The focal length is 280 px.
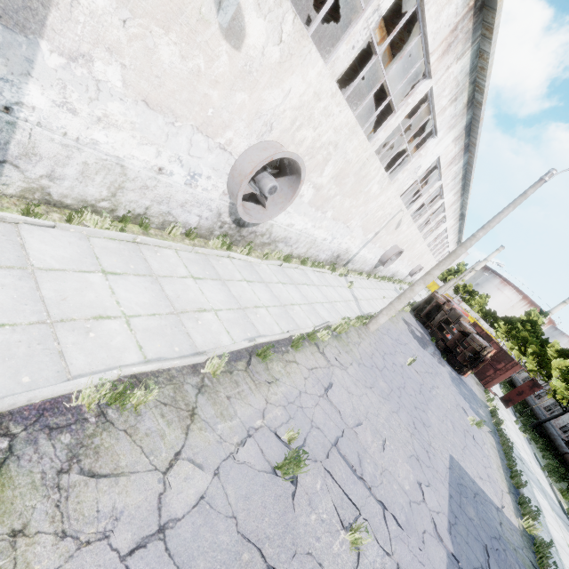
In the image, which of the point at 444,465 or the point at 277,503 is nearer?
the point at 277,503

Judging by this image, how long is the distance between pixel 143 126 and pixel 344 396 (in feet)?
24.4

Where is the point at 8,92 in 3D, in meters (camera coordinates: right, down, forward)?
(-3.78, -2.63, 3.90)

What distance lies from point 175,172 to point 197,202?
111 cm

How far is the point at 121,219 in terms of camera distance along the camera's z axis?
629cm

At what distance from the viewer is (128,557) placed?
106 inches

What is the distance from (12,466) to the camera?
262 centimetres

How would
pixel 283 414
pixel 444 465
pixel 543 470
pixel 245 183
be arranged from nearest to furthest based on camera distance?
1. pixel 283 414
2. pixel 245 183
3. pixel 444 465
4. pixel 543 470

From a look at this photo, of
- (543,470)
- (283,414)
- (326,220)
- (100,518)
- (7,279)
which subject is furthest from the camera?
(543,470)

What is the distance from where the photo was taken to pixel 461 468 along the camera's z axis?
9078mm

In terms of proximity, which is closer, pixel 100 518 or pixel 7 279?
pixel 100 518

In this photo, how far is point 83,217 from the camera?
557 centimetres

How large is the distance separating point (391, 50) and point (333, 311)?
10.6m

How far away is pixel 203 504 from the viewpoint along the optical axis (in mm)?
3438

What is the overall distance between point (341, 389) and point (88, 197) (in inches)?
285

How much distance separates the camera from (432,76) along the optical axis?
30.3ft

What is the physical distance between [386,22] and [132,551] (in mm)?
18396

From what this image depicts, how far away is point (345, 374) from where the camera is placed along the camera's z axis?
27.5 ft

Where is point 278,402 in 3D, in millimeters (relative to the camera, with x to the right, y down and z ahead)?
(-114, 2327, 5621)

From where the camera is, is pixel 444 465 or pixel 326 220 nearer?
pixel 444 465

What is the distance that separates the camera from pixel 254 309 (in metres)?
7.58

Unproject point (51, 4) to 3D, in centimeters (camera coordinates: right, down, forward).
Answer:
(-291, -350, 355)

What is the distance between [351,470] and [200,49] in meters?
8.20
